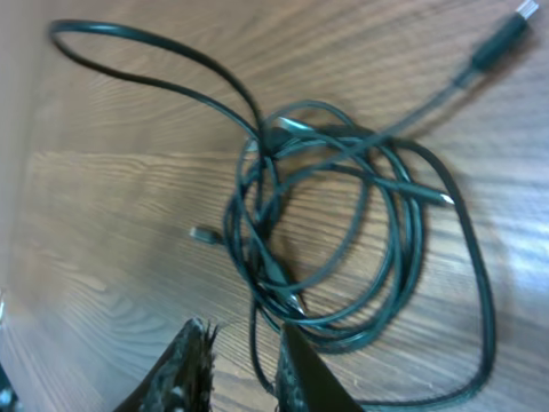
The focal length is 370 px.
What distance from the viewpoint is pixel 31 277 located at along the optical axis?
63.8 cm

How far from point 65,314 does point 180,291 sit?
0.937ft

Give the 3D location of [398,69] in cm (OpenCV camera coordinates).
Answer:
(7.3, -8.1, 22.3)

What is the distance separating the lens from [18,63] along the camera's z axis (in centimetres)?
73.7

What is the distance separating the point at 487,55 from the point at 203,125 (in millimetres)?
236

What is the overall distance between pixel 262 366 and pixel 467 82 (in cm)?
21.9

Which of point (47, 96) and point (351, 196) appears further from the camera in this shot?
point (47, 96)

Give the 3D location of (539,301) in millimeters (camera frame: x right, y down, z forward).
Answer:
(115, 41, 168)

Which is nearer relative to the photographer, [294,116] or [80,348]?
[294,116]

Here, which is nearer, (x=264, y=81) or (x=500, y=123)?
(x=500, y=123)

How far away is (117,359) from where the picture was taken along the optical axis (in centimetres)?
40.1

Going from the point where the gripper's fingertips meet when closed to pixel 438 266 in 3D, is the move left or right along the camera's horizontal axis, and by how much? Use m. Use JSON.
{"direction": "right", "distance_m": 0.091}

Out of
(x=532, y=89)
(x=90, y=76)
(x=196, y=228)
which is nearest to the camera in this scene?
(x=532, y=89)

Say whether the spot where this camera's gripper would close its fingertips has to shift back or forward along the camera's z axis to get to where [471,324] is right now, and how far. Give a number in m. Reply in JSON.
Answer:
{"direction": "forward", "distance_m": 0.089}

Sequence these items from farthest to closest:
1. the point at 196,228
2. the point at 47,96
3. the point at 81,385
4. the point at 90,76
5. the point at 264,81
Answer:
the point at 47,96
the point at 90,76
the point at 81,385
the point at 196,228
the point at 264,81

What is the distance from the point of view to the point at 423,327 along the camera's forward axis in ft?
0.65

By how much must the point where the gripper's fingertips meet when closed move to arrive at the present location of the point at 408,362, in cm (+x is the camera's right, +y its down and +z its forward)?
(7.7, 4.8, 10.6)

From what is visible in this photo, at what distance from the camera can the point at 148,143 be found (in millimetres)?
410

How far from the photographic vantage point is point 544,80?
0.18 m

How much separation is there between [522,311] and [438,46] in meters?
0.14

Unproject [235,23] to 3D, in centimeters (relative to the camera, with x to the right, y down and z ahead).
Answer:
(-3.6, -16.5, 33.1)

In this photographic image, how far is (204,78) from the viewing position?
0.35 m

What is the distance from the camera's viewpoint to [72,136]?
57.6 cm

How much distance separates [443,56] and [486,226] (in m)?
0.09

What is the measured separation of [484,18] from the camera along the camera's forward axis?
195mm

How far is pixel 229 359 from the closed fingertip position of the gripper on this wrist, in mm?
212

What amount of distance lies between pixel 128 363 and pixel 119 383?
30 millimetres
